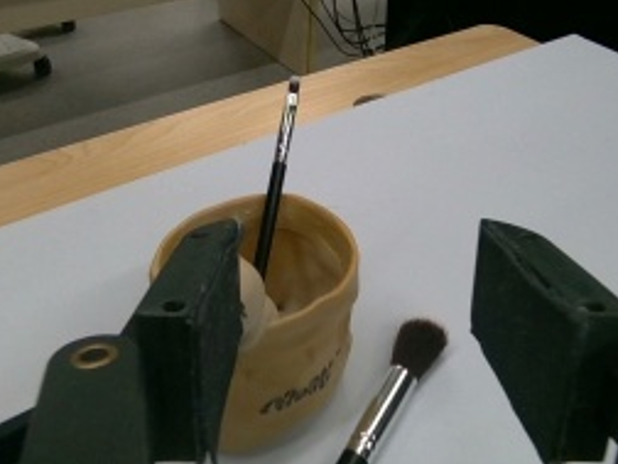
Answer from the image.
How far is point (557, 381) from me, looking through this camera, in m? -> roughly 0.075 m
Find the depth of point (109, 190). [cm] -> roughly 33.8 cm
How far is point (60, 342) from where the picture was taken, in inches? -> roughly 10.0 in
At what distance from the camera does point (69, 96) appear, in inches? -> roughly 62.9 in
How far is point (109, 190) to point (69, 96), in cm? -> roughly 144.5 cm
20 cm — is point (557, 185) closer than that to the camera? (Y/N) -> N
